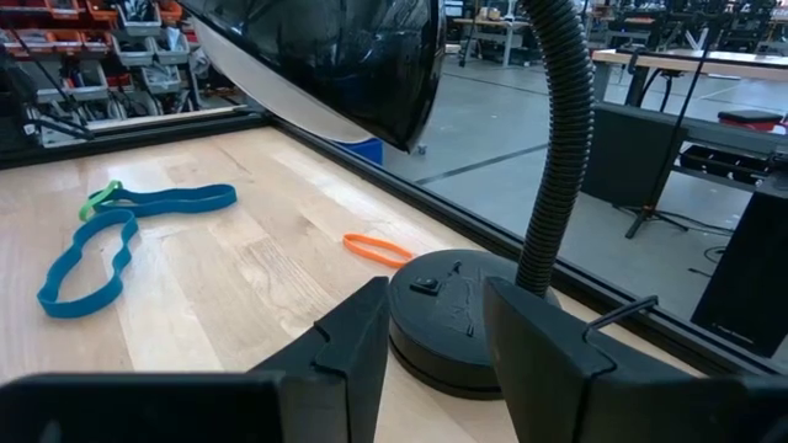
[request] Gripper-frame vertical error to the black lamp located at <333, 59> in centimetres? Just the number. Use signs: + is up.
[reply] +6.1
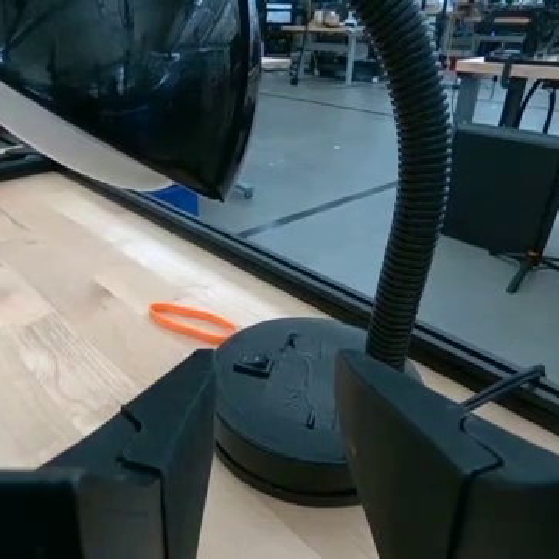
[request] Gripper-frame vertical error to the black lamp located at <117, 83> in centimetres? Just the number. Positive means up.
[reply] +5.9
